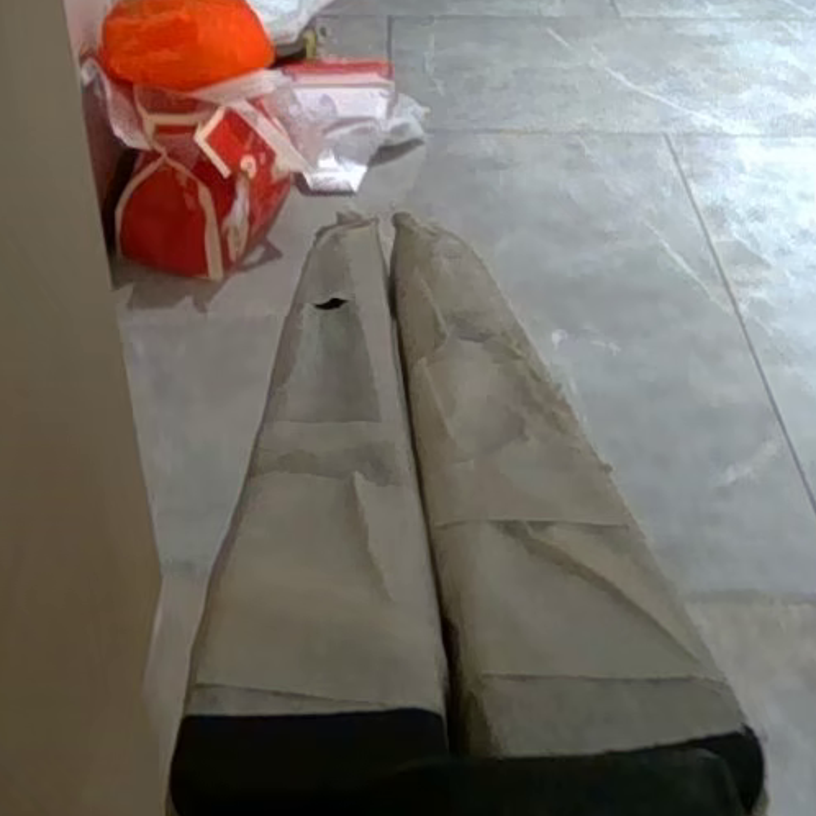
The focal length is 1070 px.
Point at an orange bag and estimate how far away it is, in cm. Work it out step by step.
Pixel: (184, 38)
Opposite edges: (102, 39), (267, 39)
Apparent size = 267 − 102 = 165 px
Physical size ≈ 18.6 cm
Depth = focal length × physical size ÷ apparent size = 1070 × 18.6 ÷ 165 = 120.6 cm
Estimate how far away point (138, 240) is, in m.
1.303
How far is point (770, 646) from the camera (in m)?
0.885
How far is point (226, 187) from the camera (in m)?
1.211
